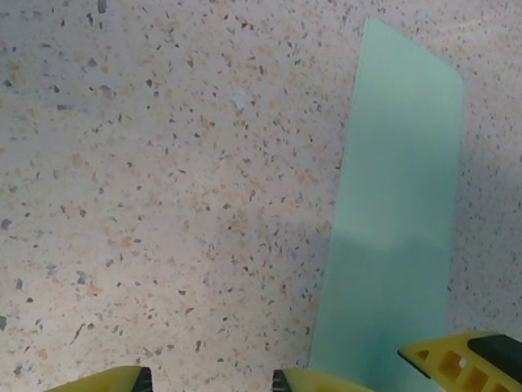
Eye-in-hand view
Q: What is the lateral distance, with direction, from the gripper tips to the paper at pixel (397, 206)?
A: 3.7 in to the right, roughly.
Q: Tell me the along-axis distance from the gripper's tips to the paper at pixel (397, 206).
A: Approximately 6.7 in.
